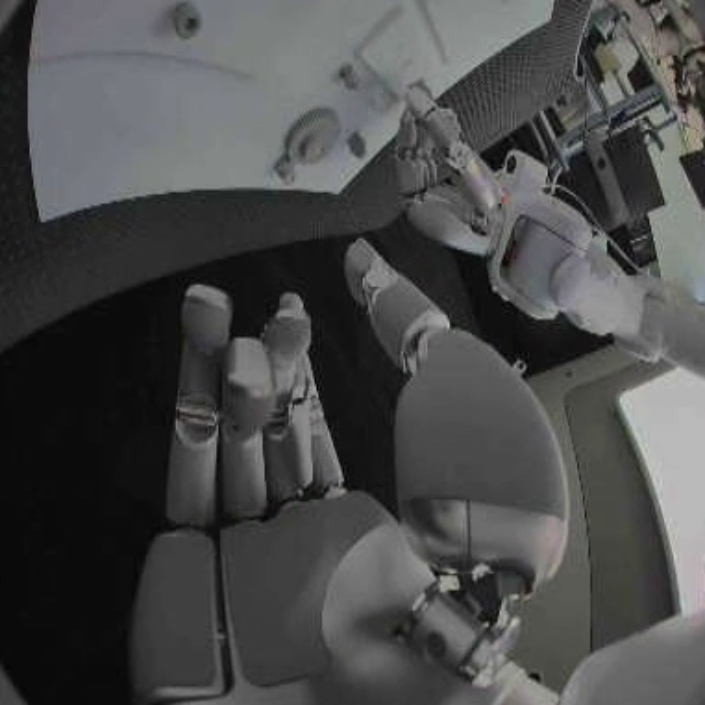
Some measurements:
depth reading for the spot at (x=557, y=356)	216.5 cm.
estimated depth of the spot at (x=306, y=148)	21.2 cm.
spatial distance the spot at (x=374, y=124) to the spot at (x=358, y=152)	4.0 cm.
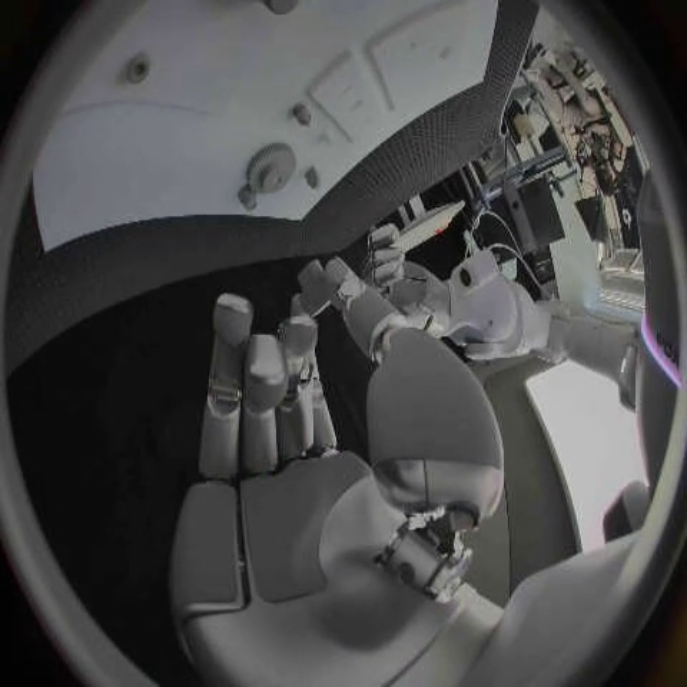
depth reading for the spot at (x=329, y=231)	50.6 cm.
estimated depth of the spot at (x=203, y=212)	17.9 cm.
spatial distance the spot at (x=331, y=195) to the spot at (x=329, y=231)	17.2 cm.
